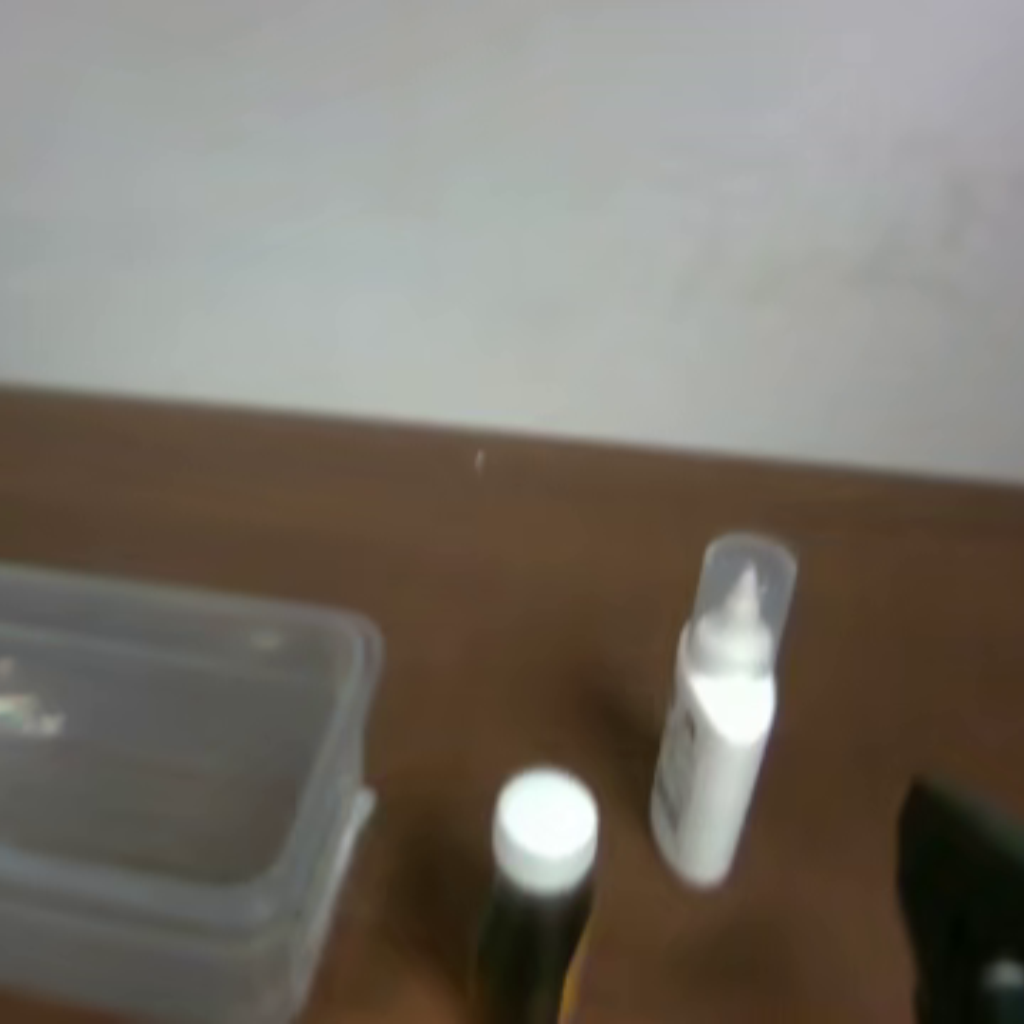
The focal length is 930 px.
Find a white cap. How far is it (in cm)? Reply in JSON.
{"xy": [547, 806], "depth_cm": 27.0}
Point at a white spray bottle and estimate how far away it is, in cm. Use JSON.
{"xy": [723, 706], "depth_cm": 32.3}
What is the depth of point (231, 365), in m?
0.72
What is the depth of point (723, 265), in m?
0.58
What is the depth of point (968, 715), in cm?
43.8
